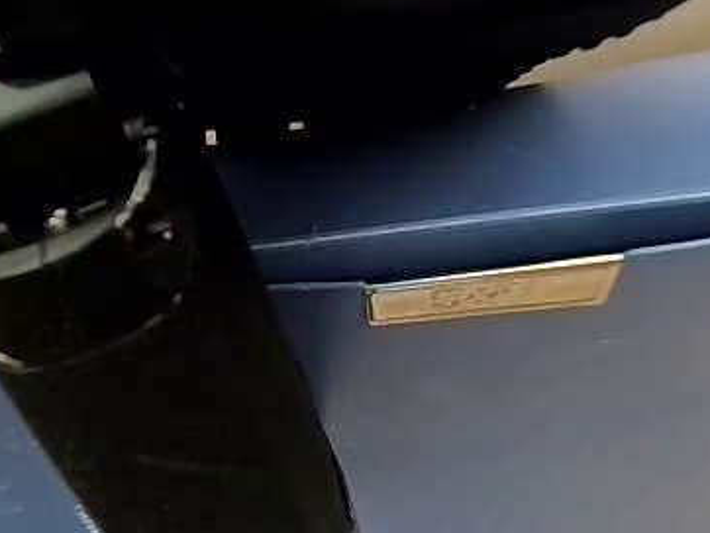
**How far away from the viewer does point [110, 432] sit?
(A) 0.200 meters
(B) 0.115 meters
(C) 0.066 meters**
(C) 0.066 meters

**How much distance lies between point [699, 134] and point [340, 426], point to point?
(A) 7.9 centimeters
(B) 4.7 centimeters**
(A) 7.9 centimeters

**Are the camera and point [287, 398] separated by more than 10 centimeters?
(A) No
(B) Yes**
(A) No

